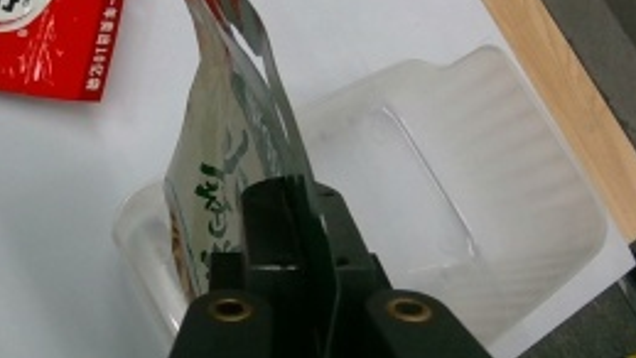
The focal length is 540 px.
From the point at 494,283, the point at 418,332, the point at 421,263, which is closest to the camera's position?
the point at 418,332

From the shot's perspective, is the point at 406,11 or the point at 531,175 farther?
the point at 406,11

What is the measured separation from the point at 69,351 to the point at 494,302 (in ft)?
0.756

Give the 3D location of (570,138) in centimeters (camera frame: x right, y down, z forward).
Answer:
(20.9, -3.4, 48.1)

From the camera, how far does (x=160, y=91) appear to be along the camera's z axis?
1.048 feet

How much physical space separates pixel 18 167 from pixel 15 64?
0.059m

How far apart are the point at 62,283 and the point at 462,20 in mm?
350

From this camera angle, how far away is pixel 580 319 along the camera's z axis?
49.09 inches

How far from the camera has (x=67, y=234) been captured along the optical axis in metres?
0.274

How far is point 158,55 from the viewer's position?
0.326 meters

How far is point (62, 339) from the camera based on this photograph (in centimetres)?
25.8

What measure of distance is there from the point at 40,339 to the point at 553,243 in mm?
285

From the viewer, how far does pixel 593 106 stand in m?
0.502

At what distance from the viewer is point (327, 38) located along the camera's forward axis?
0.382 meters

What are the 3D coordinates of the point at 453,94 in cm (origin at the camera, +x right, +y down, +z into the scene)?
(8.1, -5.2, 34.6)

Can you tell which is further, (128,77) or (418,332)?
(128,77)

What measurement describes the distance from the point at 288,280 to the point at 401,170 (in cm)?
30.0

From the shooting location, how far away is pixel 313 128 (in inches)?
14.01

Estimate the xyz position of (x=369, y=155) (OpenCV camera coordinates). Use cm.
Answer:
(3.3, -1.6, 36.8)

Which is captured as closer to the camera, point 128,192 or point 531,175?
point 128,192

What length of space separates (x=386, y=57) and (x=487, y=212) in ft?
0.424

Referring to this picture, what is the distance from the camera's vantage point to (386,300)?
7.4 centimetres

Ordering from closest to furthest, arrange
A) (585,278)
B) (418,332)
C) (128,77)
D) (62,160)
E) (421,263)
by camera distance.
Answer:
1. (418,332)
2. (62,160)
3. (128,77)
4. (421,263)
5. (585,278)
